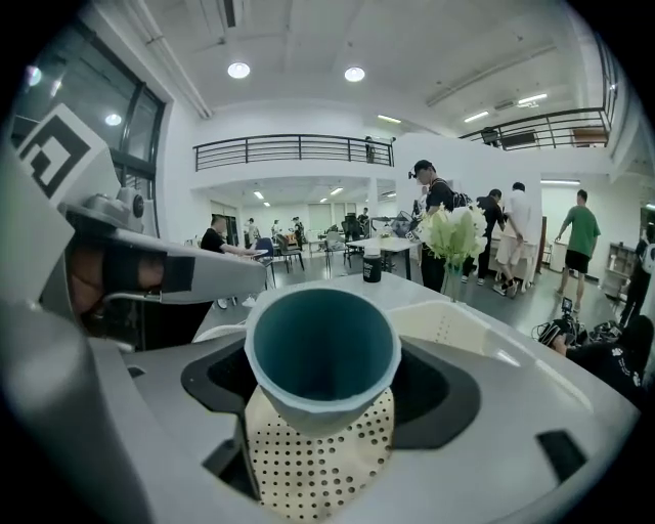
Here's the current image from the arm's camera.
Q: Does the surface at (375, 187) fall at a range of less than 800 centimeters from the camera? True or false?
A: true
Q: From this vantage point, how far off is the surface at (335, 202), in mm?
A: Depth: 6282 millimeters.
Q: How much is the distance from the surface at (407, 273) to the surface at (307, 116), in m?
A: ~5.22 meters
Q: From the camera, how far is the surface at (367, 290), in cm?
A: Estimated at 59 centimeters.
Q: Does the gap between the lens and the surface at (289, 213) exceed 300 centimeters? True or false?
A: true
